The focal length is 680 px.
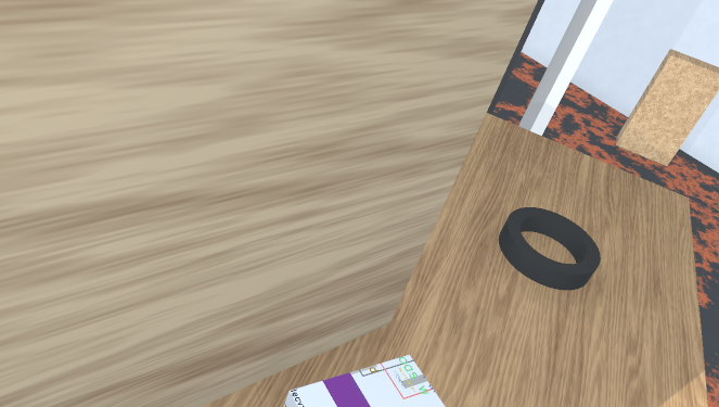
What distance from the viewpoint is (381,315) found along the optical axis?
598mm

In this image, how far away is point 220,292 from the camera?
424 millimetres

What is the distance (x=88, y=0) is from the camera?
24.8 cm

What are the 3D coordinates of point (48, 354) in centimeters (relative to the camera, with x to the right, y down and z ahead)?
(-16.6, 8.1, 35.9)

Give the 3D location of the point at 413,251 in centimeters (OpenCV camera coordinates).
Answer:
(4.4, 3.9, 55.7)

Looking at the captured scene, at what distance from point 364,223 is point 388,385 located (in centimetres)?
13.2

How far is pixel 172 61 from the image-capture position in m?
0.290

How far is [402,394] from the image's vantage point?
0.520 meters

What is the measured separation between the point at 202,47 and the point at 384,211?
0.223 m

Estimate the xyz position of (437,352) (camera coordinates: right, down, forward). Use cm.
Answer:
(6.9, 13.1, 61.2)

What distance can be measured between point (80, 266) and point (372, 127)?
18.3cm

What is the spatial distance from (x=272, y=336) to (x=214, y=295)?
0.094 metres

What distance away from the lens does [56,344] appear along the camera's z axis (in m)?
0.359

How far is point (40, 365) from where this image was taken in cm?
36.1

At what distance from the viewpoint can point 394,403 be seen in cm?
51.1

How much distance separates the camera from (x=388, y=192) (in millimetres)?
474
